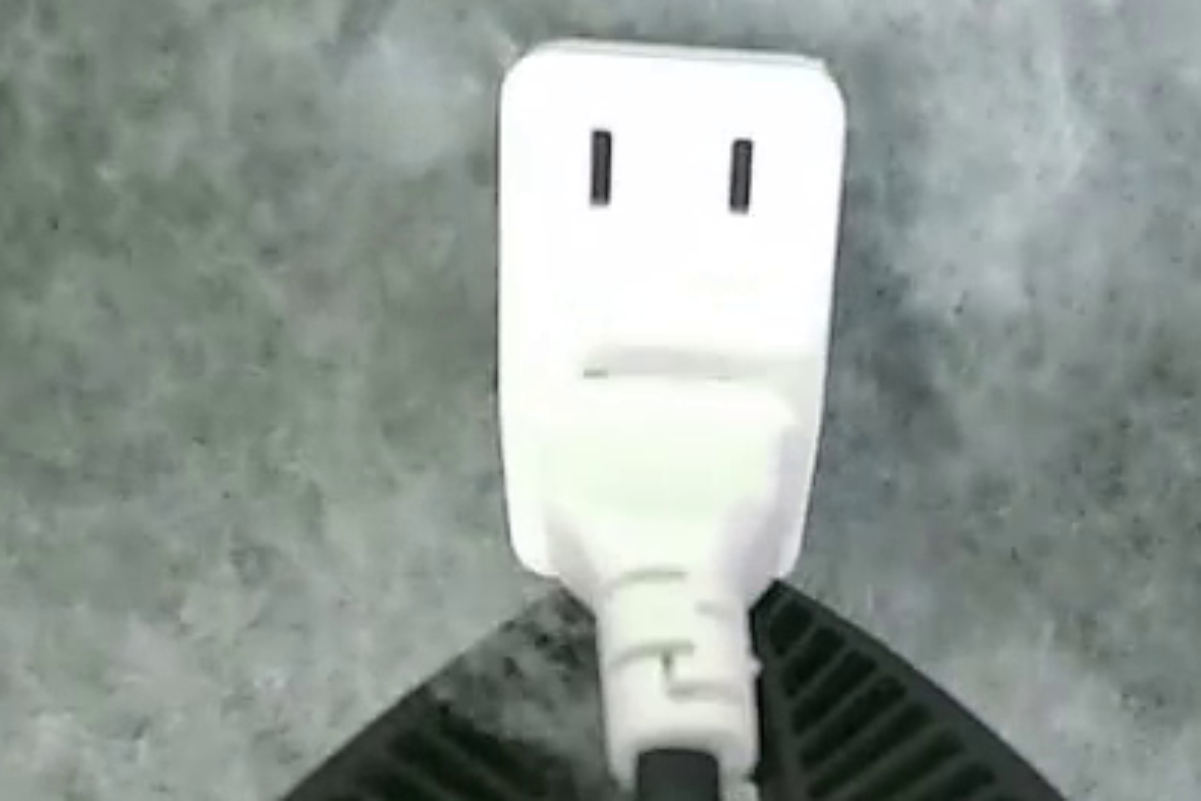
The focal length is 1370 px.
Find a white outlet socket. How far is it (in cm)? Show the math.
Position in the image: (667, 175)
Opposite edges: (502, 308), (829, 308)
Apparent span = 829 - 502 = 327 px
Physical span ~ 2.8 cm
Depth = focal length * physical span / apparent span = 1370 * 2.8 / 327 = 11.7 cm
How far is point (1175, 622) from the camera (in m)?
0.15
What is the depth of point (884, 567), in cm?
14.8
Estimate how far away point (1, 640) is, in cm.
14.5
